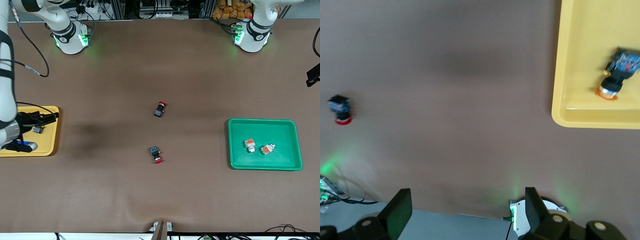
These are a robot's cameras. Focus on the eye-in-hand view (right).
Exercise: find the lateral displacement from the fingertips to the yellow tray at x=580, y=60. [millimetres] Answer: For the yellow tray at x=580, y=60: 178 millimeters right.
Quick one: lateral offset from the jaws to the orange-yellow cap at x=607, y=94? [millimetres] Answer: For the orange-yellow cap at x=607, y=94: 220 millimeters right.
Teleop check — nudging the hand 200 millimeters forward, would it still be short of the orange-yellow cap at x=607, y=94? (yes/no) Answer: No
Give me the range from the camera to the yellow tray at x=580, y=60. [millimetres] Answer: Maybe 319 millimeters.
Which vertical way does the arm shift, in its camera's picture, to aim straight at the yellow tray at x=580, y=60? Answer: Direction: up.
